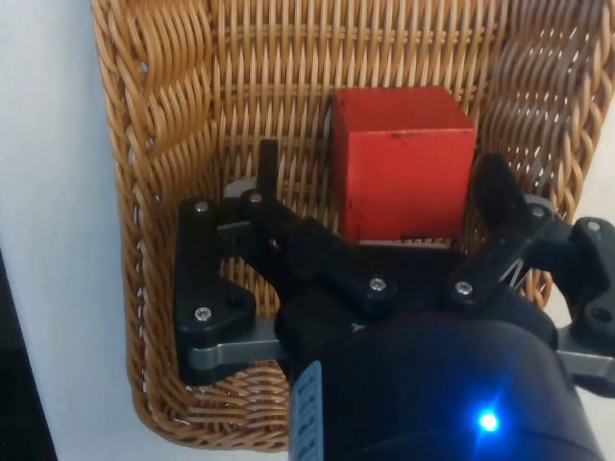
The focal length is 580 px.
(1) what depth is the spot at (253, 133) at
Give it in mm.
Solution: That's 276 mm.
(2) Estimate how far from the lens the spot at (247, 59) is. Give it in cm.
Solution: Around 25.8 cm.
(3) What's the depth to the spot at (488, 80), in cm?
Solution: Maybe 26.7 cm.
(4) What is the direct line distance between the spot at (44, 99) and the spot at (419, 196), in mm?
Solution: Close to 178 mm.
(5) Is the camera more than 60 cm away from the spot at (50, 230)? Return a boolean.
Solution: False
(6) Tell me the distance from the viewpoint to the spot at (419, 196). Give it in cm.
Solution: Close to 23.8 cm.
